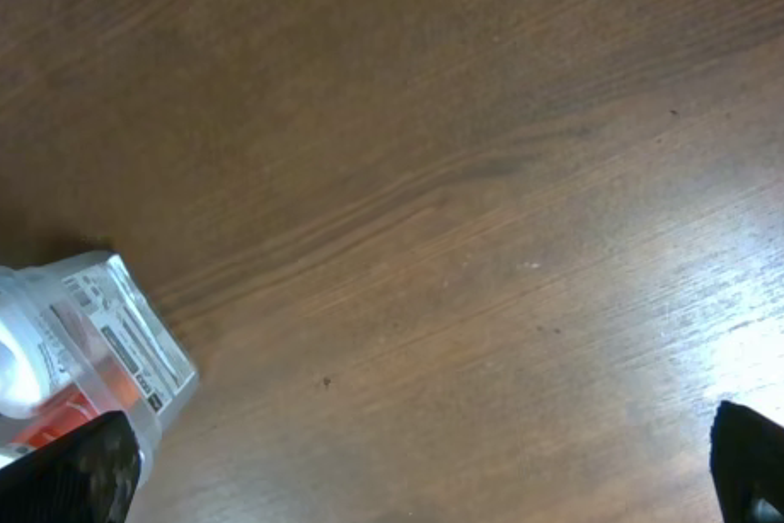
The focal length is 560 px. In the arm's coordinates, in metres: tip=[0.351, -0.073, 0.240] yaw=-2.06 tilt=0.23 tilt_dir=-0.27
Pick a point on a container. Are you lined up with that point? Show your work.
Container: pixel (75, 304)
Spot straight below the gripper: (426, 215)
Gap right in the image ≈ -0.182 m
Gap up in the image ≈ -0.038 m
Image right, in the arm's axes = (cos(yaw), sin(yaw)) = (cos(-2.06), sin(-2.06)) = (-0.470, -0.883)
Image up, in the arm's axes = (-sin(yaw), cos(yaw)) = (0.883, -0.470)
Move = gap right · image right + gap up · image up = -0.182 · (-0.470, -0.883) + (-0.038) · (0.883, -0.470) = (0.052, 0.179) m
New position = tip + move = (0.351, -0.073) + (0.052, 0.179) = (0.403, 0.106) m
Length of the move = √(0.052² + 0.179²) = 0.186 m
Lined up (within 0.02 m)? 0.186 ≥ 0.02, so no
